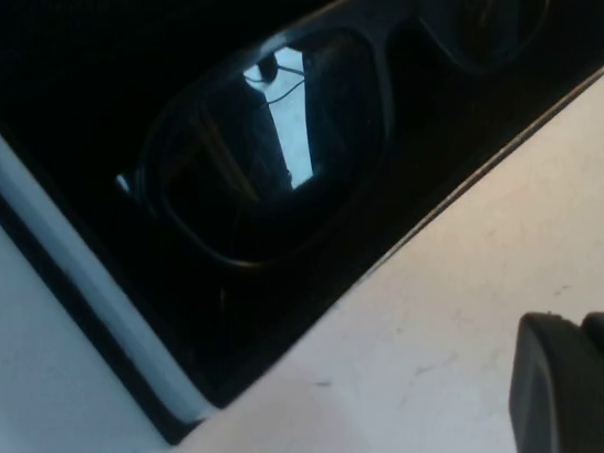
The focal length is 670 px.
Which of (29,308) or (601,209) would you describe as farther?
(601,209)

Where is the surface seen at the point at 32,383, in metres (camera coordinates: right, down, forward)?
(-0.053, 0.031, 0.134)

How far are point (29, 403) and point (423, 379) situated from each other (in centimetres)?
8.3

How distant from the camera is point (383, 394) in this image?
0.149 m

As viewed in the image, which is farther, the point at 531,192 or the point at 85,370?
the point at 531,192

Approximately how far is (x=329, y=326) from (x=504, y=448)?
0.049 metres

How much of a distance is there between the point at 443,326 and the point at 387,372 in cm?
1.9

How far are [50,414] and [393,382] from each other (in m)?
0.072

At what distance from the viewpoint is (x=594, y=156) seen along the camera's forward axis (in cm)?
19.0

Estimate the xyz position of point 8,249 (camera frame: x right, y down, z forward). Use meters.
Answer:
(-0.061, 0.005, 0.140)

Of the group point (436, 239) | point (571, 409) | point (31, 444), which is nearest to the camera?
point (571, 409)

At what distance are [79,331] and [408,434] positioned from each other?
0.242 feet

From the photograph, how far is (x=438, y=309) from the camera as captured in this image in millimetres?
160

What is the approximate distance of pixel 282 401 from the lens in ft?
0.468

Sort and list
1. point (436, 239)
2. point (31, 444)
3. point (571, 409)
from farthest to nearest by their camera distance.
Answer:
point (436, 239)
point (31, 444)
point (571, 409)

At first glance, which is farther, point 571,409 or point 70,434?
point 70,434

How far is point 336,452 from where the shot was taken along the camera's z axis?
0.142 metres

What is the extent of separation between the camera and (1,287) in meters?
0.138

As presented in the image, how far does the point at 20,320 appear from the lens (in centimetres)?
13.7

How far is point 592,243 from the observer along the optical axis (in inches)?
7.07

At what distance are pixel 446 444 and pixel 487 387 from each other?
0.057 ft

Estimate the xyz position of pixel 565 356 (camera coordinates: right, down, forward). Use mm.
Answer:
(35, 17, 89)

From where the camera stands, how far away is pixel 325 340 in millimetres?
150
